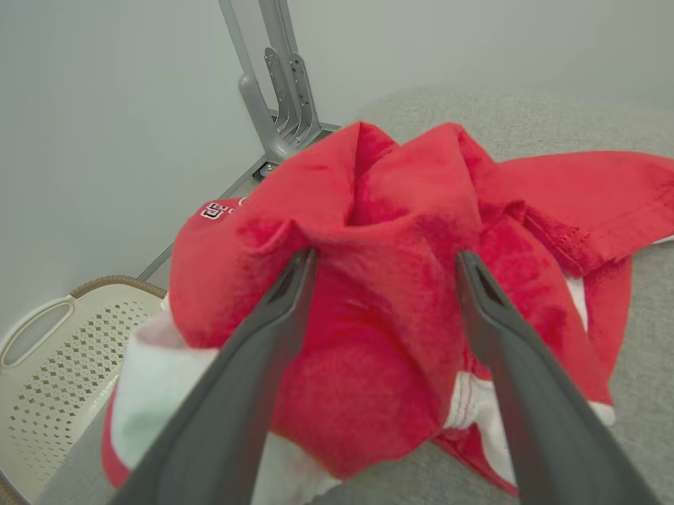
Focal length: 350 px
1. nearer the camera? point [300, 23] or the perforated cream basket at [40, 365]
perforated cream basket at [40, 365]
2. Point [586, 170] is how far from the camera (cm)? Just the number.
16.2
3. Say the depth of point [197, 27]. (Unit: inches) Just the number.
21.0
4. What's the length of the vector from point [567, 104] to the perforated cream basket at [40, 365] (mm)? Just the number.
711
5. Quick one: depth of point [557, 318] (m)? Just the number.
0.106
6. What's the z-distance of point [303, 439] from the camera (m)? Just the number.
0.093
